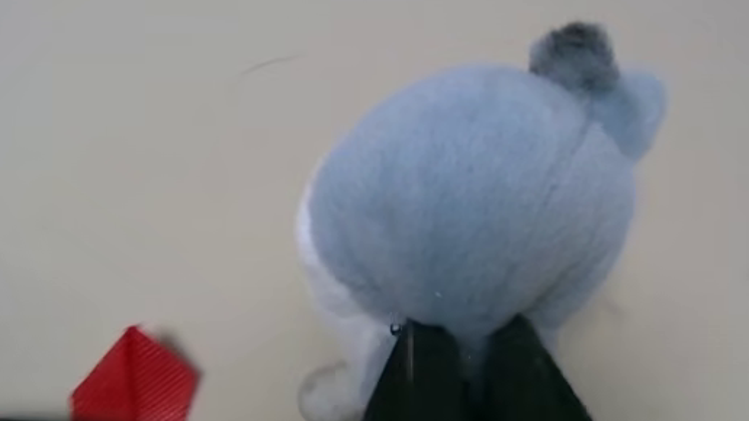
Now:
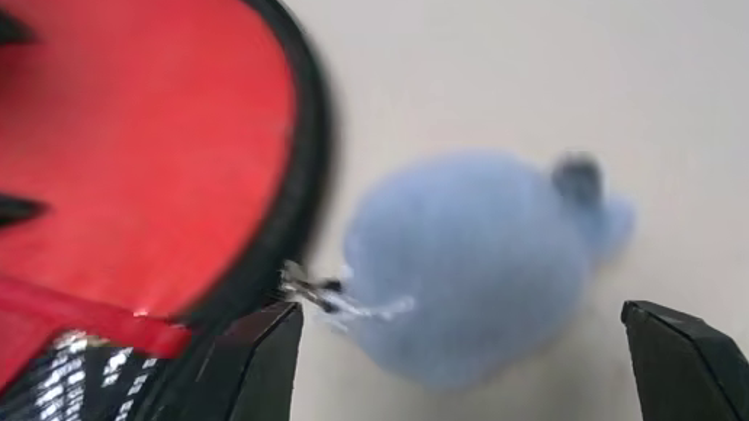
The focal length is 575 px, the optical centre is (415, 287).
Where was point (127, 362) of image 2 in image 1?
out of view
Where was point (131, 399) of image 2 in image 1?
out of view
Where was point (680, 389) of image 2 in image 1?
on the gripper
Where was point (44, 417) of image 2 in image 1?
out of view
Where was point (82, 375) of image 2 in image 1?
out of view
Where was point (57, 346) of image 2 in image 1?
out of view
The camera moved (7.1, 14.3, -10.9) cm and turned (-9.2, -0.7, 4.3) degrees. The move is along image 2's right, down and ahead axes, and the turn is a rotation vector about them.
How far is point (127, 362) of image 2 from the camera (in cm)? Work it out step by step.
Match in image 1: out of view, so can't triangulate
Depth ≈ 17.7 cm
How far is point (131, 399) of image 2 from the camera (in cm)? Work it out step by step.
Match in image 1: out of view, so can't triangulate
Depth ≈ 17.3 cm
